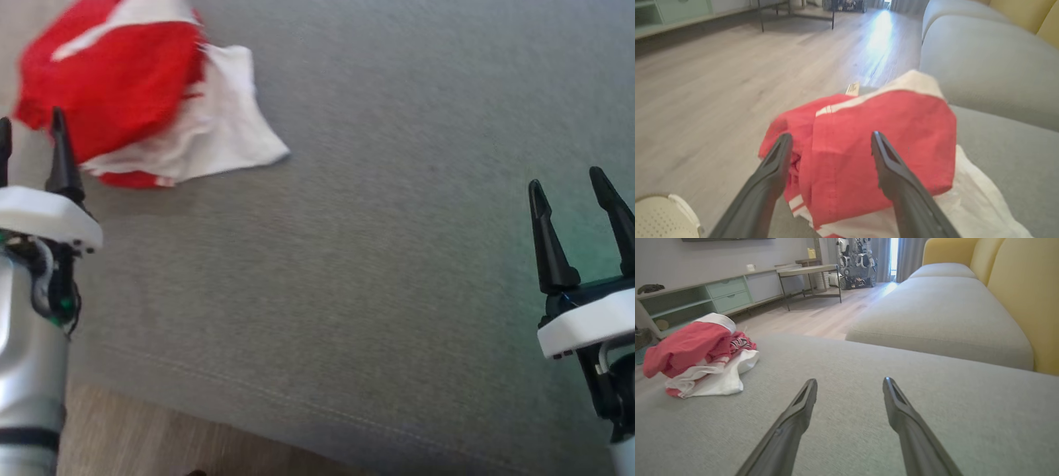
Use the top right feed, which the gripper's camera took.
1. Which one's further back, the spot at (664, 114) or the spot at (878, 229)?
Farther: the spot at (664, 114)
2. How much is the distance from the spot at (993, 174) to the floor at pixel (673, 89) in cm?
That's roughly 135.1 cm.
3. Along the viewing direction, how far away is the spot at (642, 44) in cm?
141.3 cm from the camera.
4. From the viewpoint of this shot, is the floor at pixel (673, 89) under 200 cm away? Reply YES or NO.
YES
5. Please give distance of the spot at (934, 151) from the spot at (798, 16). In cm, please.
Best guess: 254.0 cm.
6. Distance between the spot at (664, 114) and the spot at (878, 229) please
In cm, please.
They're about 108.1 cm apart.
